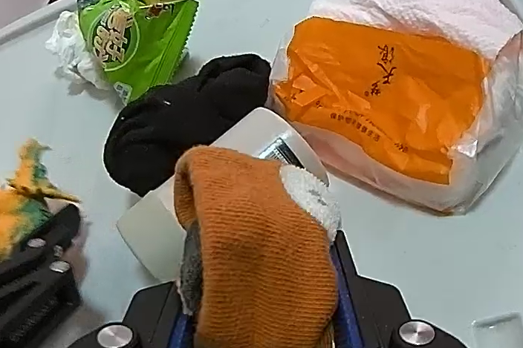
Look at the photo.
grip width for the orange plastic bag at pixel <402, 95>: 53mm
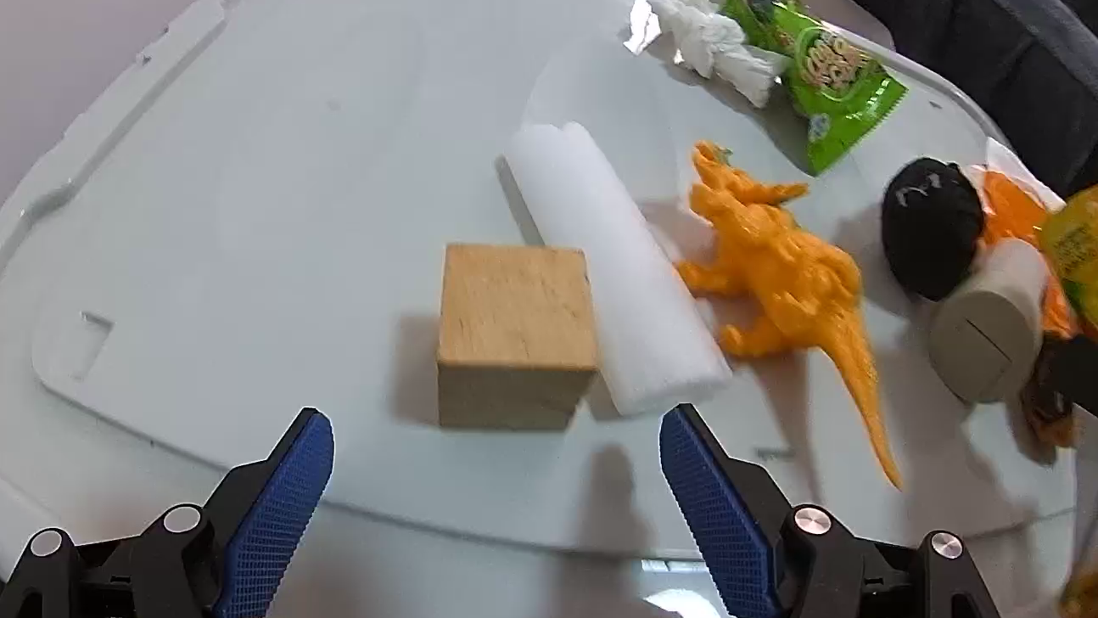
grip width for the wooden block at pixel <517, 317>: 35mm
